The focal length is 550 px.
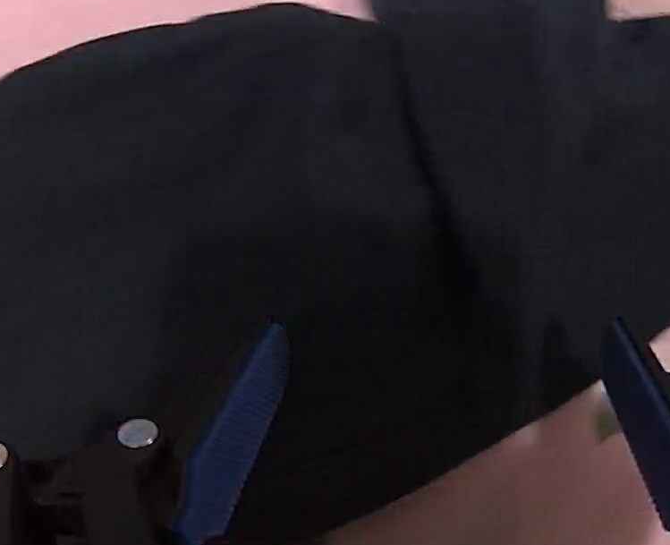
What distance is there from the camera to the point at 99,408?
0.14 m

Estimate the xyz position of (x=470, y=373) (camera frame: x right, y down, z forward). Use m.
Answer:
(0.036, 0.028, 0.145)

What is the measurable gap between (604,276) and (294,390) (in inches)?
3.94

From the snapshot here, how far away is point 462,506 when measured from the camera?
13.2 cm

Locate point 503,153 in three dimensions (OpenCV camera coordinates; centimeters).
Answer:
(5.5, -3.9, 17.1)

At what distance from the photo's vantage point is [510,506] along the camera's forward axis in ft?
0.43

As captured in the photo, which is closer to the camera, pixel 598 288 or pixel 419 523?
pixel 419 523

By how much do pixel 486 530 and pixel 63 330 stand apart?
0.13 meters

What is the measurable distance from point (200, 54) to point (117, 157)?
4.6cm

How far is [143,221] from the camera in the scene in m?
0.16

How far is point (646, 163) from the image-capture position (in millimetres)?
179

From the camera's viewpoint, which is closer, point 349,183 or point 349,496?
point 349,496

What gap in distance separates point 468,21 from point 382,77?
45 mm

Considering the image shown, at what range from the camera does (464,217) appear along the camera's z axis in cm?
16.1

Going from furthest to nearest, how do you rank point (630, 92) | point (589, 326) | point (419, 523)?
1. point (630, 92)
2. point (589, 326)
3. point (419, 523)

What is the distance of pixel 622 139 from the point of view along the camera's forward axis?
7.24 inches

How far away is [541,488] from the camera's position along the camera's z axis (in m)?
0.13

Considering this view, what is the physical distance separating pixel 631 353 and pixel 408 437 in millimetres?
62

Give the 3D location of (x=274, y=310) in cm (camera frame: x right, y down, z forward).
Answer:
(-1.7, 1.0, 15.1)

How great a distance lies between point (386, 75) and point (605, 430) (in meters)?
0.14

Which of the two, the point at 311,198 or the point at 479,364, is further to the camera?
the point at 311,198

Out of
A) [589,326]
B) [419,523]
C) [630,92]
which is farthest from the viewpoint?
[630,92]

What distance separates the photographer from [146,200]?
0.550 ft
